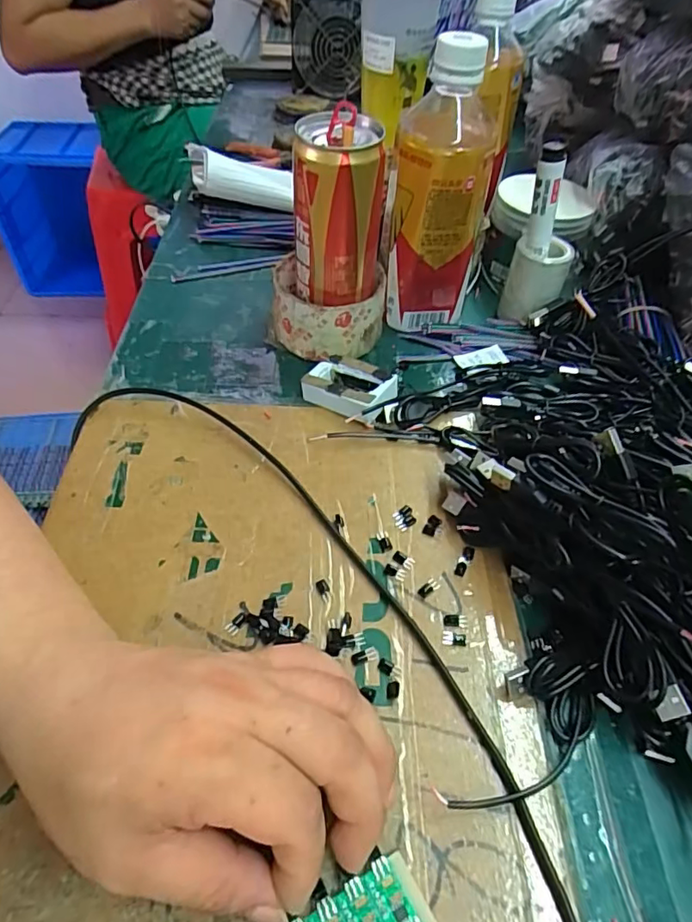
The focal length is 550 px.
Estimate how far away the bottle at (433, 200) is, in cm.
39.3
